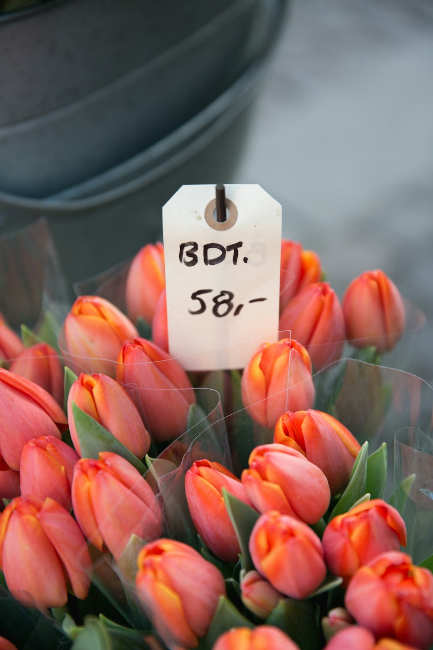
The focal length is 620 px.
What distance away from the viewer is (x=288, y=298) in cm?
54

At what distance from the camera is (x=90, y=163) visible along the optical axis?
85cm

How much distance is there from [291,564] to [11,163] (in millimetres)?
659

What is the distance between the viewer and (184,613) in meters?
0.33

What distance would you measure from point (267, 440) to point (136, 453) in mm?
98

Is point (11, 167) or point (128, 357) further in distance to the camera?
point (11, 167)

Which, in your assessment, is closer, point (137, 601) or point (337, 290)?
point (137, 601)

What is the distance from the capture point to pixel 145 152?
2.86ft

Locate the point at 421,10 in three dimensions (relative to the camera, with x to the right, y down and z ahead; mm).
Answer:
(701, -1073, 2119)

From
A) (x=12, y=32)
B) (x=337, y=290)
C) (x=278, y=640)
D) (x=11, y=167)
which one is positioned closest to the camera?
(x=278, y=640)

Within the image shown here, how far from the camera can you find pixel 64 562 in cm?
36

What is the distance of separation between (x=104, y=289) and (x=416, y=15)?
1946mm

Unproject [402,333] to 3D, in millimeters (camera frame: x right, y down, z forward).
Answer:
(163, 7, 545)

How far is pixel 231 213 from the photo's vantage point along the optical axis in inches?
17.5

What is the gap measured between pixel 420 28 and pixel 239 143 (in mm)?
1359

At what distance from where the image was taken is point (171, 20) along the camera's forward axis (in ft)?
2.48

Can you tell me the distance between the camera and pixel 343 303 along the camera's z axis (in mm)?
549

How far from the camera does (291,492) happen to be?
13.9 inches

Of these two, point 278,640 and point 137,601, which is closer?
point 278,640

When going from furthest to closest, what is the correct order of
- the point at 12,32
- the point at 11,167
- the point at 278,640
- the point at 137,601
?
the point at 11,167 > the point at 12,32 > the point at 137,601 > the point at 278,640

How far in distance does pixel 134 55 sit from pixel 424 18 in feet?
5.52

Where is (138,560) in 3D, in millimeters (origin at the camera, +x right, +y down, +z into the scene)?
(-41, 123, 325)

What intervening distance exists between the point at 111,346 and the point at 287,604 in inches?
9.7
